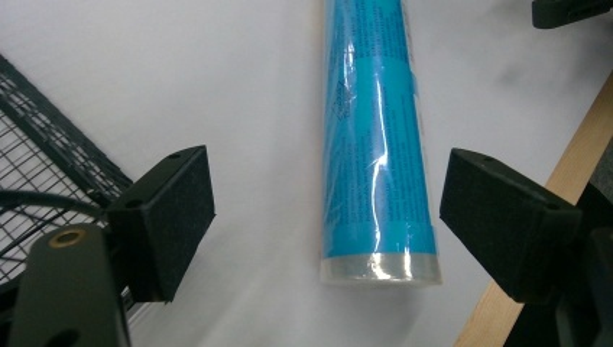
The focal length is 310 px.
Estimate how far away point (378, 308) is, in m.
0.188
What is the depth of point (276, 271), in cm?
19.1
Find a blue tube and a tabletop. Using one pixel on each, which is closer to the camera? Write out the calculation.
Blue tube: at (376, 145), depth ≈ 16.0 cm
Tabletop: at (577, 166), depth ≈ 22.9 cm
Depths: 16.0 < 22.9
Closer: blue tube
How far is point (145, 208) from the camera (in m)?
0.068
